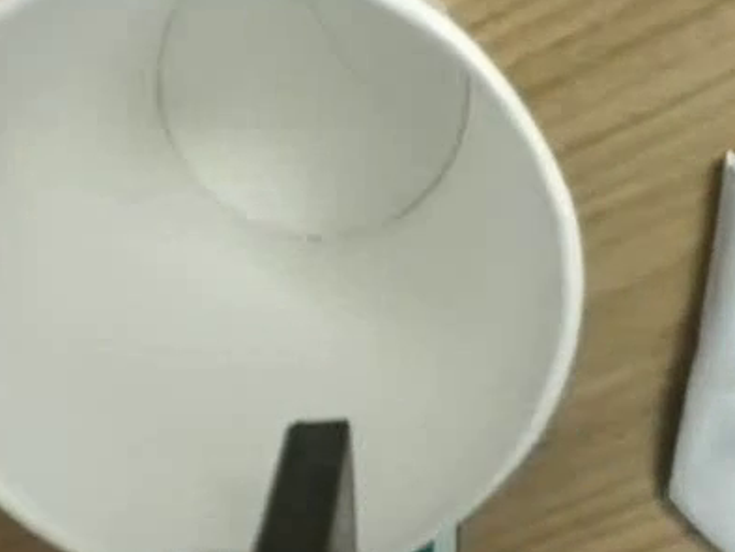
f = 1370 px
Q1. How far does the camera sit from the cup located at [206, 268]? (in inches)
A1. 9.9in

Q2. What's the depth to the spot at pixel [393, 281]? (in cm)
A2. 25.3cm

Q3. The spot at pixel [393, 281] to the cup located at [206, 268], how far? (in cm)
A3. 3.4cm

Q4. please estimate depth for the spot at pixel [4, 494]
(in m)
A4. 0.180m

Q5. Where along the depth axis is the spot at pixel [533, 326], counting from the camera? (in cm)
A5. 18.6cm

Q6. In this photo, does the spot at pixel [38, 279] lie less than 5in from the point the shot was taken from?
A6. No

